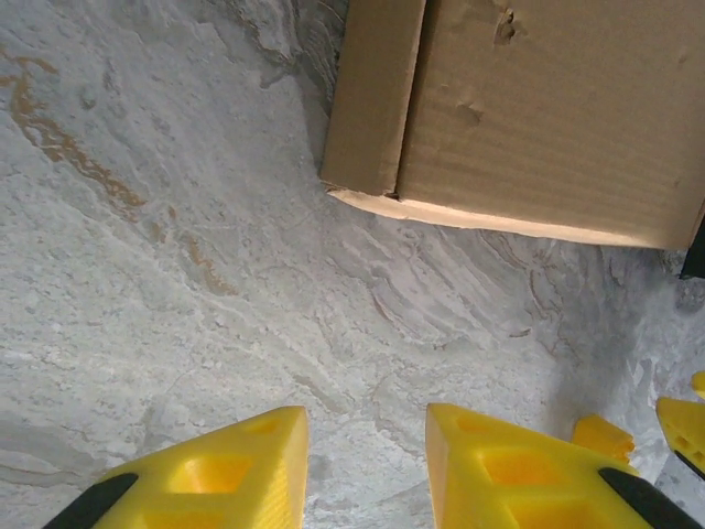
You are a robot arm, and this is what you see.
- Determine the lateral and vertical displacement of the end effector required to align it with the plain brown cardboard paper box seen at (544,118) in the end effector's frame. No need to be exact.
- Aligning the claw with the plain brown cardboard paper box seen at (544,118) in the tool frame takes 8 cm to the right and 5 cm up.
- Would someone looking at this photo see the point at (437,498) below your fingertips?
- Yes.
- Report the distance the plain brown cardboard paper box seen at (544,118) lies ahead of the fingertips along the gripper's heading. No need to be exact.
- 13 cm.
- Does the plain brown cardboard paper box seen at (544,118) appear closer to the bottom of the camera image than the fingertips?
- No.
